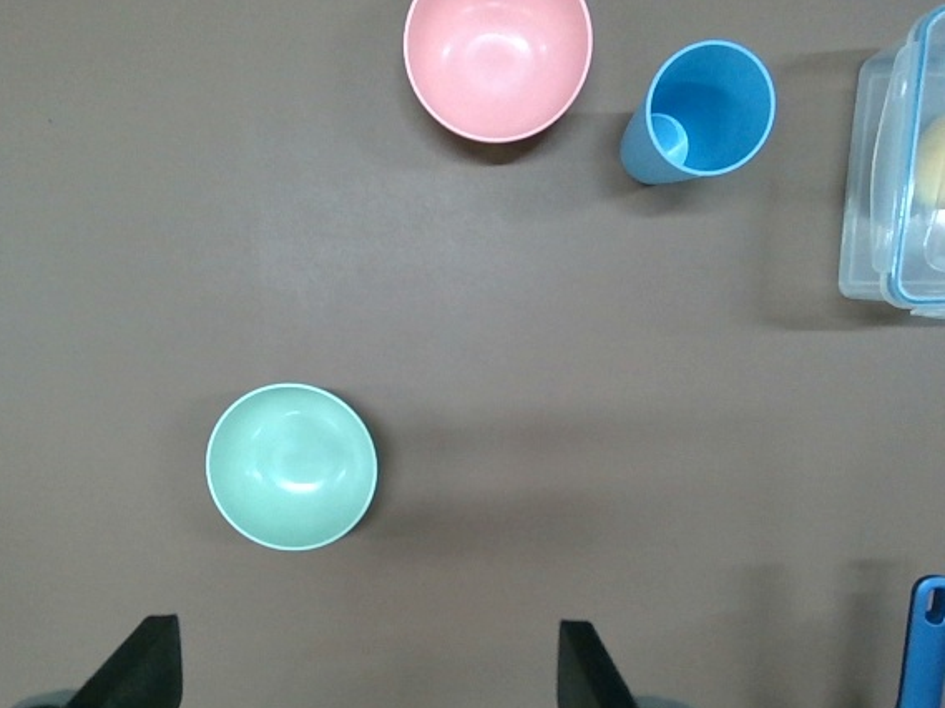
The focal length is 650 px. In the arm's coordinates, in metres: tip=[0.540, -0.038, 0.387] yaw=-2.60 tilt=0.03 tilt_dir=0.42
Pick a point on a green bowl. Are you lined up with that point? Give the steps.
Green bowl: pixel (289, 451)
Where the gripper would land: (412, 418)
Error right in the image ≈ -0.106 m
Error up in the image ≈ -0.026 m
Image right, in the arm's axes = (cos(yaw), sin(yaw)) = (cos(-2.60), sin(-2.60)) = (-0.857, -0.516)
Image up, in the arm's axes = (-sin(yaw), cos(yaw)) = (0.516, -0.857)
Move = error right · image right + error up · image up = -0.106 · (-0.857, -0.516) + (-0.026) · (0.516, -0.857) = (0.077, 0.077) m
New position = tip + move = (0.540, -0.038) + (0.077, 0.077) = (0.617, 0.039) m
Distance to move = √(0.077² + 0.077²) = 0.109 m
Lined up (within 0.02 m)? 0.109 ≥ 0.02, so no
